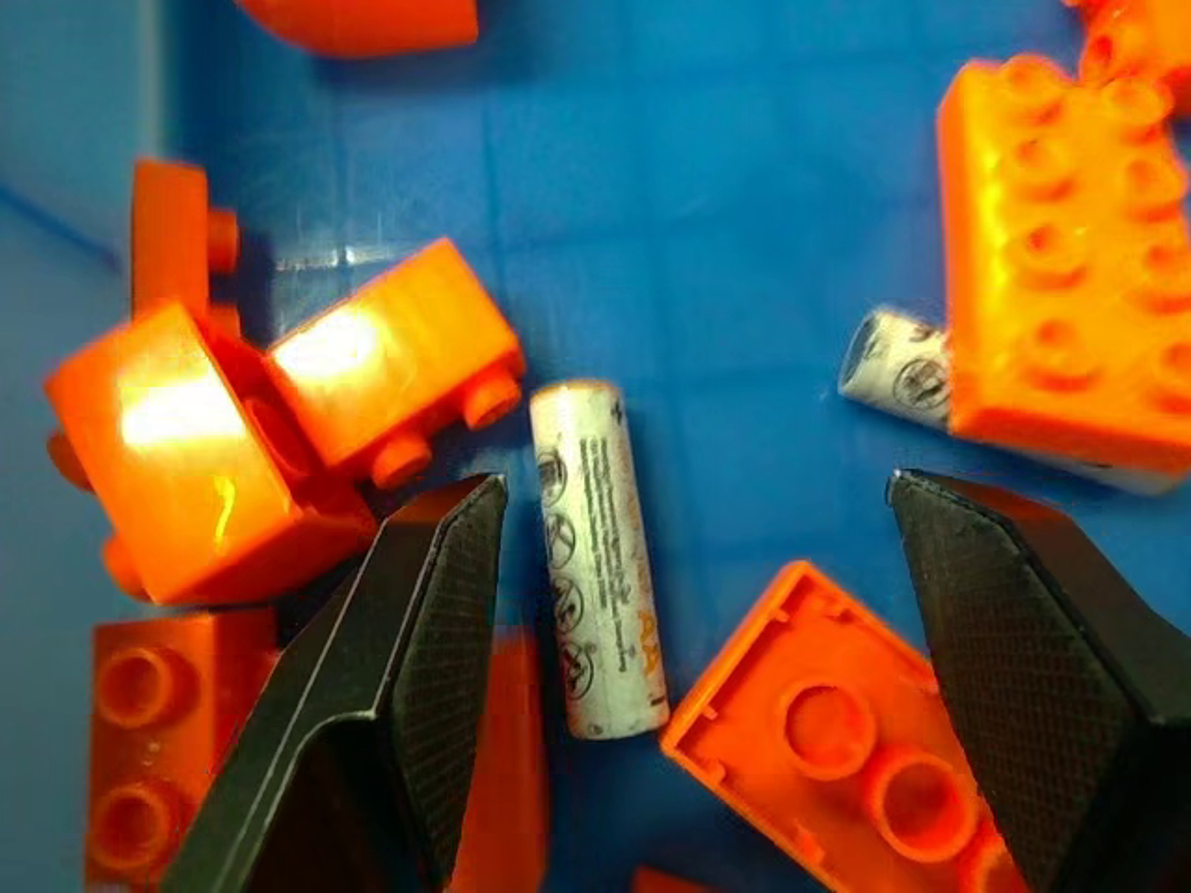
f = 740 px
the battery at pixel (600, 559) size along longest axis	5 centimeters
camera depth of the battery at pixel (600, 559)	10 centimeters
